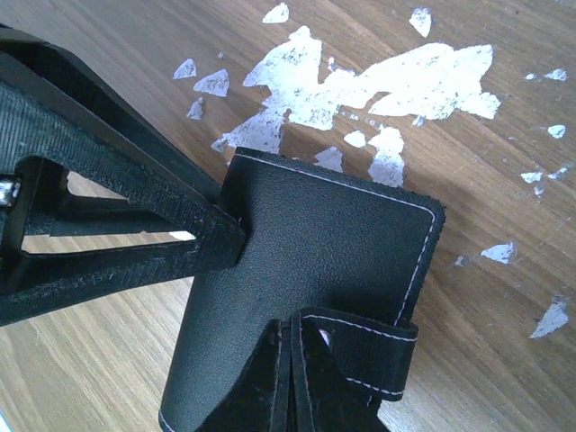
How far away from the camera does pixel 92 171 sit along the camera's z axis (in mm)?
81

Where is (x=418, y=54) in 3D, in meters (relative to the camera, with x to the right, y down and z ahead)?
(0.046, -0.058, 0.125)

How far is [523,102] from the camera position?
11.3cm

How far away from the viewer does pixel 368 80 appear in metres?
0.130

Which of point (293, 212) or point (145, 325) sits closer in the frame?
point (293, 212)

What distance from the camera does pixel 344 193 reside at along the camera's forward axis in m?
0.109

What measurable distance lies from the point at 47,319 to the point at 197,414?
10.6 cm

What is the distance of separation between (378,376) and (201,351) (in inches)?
2.42

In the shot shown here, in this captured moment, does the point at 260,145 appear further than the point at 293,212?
Yes

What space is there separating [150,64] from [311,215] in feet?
0.372

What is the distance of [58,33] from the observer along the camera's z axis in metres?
0.185

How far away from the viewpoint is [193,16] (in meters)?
0.157

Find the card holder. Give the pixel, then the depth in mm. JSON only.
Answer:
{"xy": [315, 244], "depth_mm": 111}

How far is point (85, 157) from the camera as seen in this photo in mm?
79

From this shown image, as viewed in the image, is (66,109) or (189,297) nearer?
(66,109)

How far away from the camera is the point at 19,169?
7.7 centimetres

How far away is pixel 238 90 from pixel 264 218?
0.063 m

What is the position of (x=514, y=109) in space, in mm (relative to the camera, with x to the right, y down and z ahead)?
(73, -35, 114)
